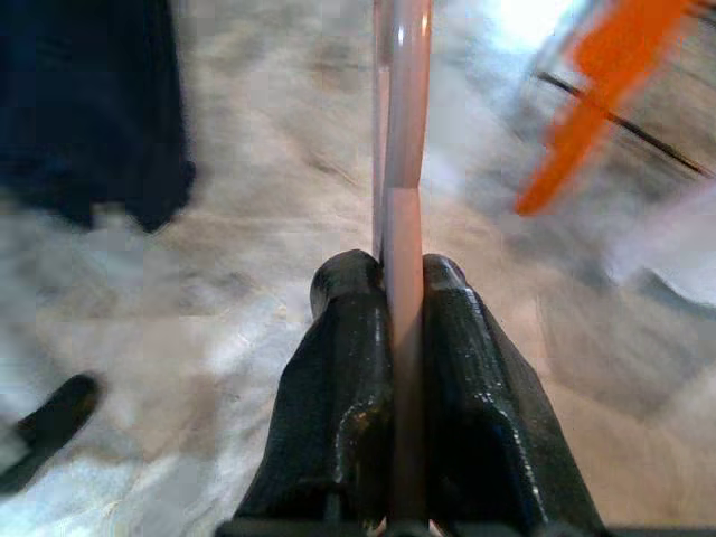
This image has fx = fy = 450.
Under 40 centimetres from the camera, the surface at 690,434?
no
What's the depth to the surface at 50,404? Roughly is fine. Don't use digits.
sixty-seven centimetres
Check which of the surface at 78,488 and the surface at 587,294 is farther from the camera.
the surface at 587,294
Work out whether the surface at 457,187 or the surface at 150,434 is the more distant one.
the surface at 457,187
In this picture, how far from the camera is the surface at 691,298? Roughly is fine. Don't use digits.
eighty-six centimetres
